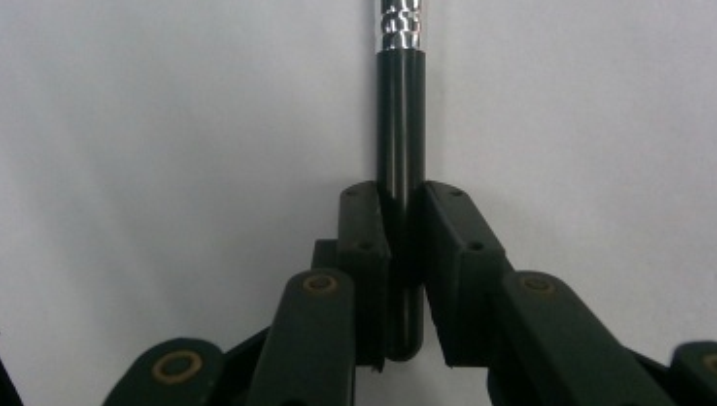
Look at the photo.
I'd like the distance from the camera to pixel 356,199. Report lengths in mm. -> The camera is separated from pixel 356,199 by 88 mm.
Is it pixel 35,321 or pixel 469,300 that's farther from the camera? -> Out of pixel 35,321 and pixel 469,300, the one further from the camera is pixel 35,321.
Please report the distance between the lens and pixel 208,331. Report lengths in mm. -> From the viewpoint of this photo, pixel 208,331 is 112 mm away.
What depth does the camera see pixel 352,189 at? Report lengths in mm. -> The distance from the camera to pixel 352,189 is 100 mm.
Tell me if pixel 570,185 is nearer to the camera than 200 mm. (Y/N) -> Y
What is the Euclidean distance between pixel 469,300 and pixel 570,185? Report lengths in mm. -> The actual distance between pixel 469,300 and pixel 570,185 is close to 55 mm.
